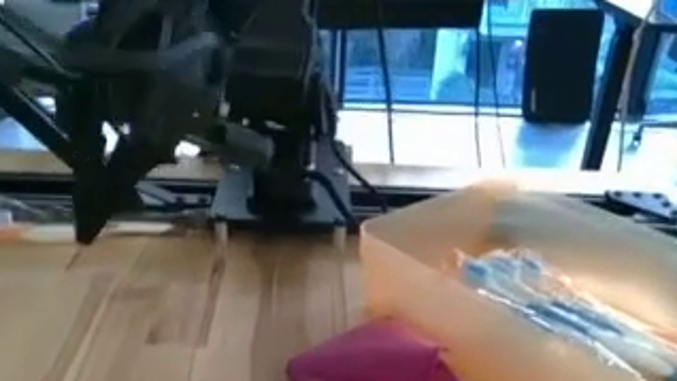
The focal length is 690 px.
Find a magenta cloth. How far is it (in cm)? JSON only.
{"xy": [371, 371], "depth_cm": 43.5}
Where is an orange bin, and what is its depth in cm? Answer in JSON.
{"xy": [582, 307], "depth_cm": 50.9}
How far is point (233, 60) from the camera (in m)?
0.555
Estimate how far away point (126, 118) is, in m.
0.380
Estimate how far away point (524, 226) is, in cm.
60.8
